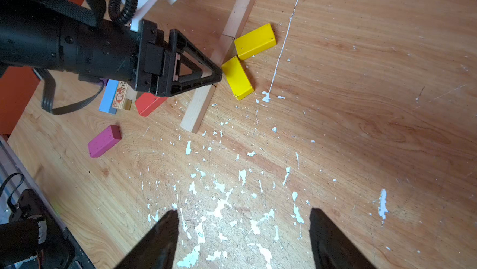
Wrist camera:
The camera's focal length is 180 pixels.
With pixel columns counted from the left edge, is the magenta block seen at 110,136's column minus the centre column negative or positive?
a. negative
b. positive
a. negative
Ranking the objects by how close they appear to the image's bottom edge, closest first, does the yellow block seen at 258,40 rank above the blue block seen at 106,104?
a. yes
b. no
b. no
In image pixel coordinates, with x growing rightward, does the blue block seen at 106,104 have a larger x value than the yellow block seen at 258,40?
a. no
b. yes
a. no
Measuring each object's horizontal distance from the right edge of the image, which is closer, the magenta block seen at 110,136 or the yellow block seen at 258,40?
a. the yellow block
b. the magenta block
a. the yellow block
